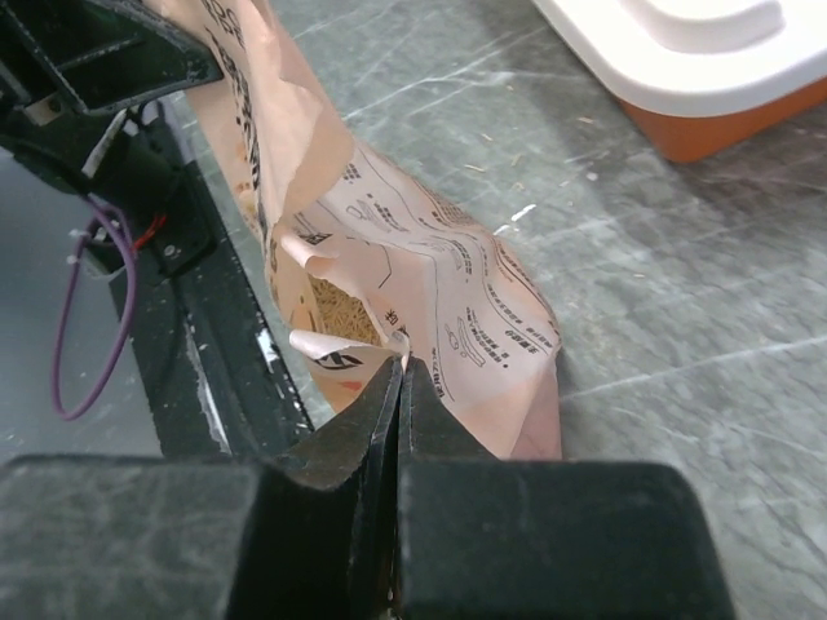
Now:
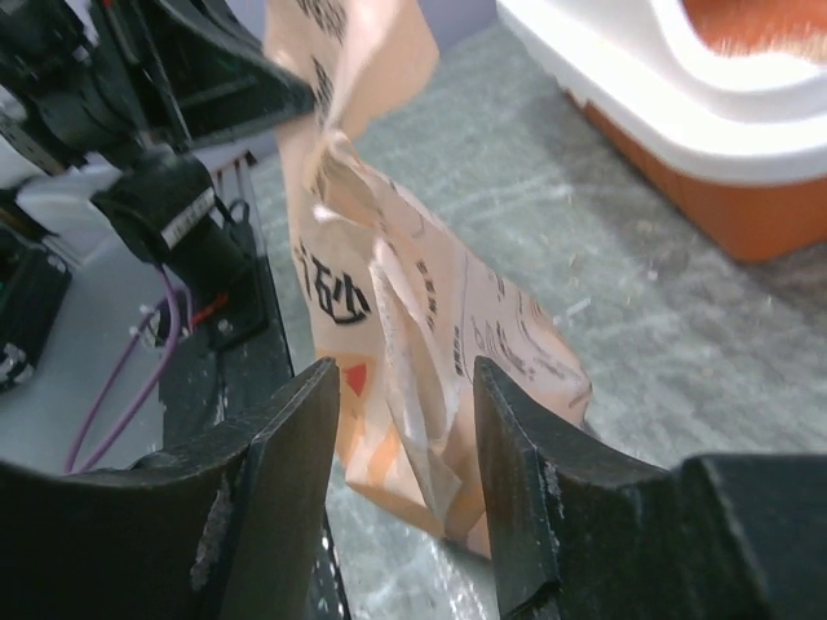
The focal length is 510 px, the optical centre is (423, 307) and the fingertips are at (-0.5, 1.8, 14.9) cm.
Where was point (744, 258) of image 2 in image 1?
[676, 160]
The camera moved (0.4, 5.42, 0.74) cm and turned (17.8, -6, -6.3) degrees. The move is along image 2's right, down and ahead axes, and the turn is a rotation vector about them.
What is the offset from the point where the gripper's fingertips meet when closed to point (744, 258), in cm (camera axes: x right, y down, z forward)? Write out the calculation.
Same point in image 1: (676, 160)
Lens distortion: small
Without the rotation = (676, 160) rotated by (-17.8, 6, 6.3) degrees = (744, 350)
Shift in y = 350 − 258 = 92 px
Pixels from centre = 350 − 307 = 43 px
Depth = (focal length × move down − pixels from centre × move ahead) ÷ shift = (510 × 5.42 − 43 × 0.74) ÷ 92 = (2764.2 − 31.82) ÷ 92 = 2732.38 ÷ 92 = 29.7 cm
Right of the camera ≈ 19.0 cm
Down from the camera ≈ -2.9 cm
Offset = (right, down, depth) − fingertips = (19.0, -2.9, 29.7) − (-0.5, 1.8, 14.9) = (19.5, -4.7, 14.8) cm
Between the fingers? no
